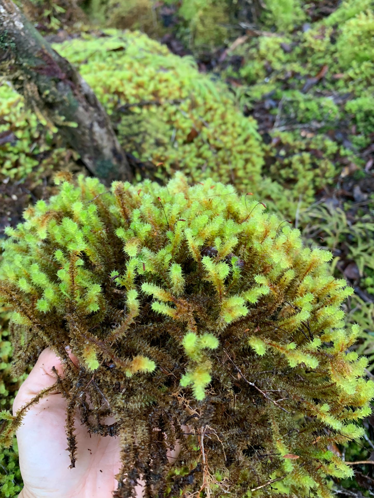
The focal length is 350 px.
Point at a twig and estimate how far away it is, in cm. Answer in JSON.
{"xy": [253, 384], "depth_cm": 16.4}
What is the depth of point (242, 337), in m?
0.175
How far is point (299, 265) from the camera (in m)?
0.196
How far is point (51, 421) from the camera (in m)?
0.176
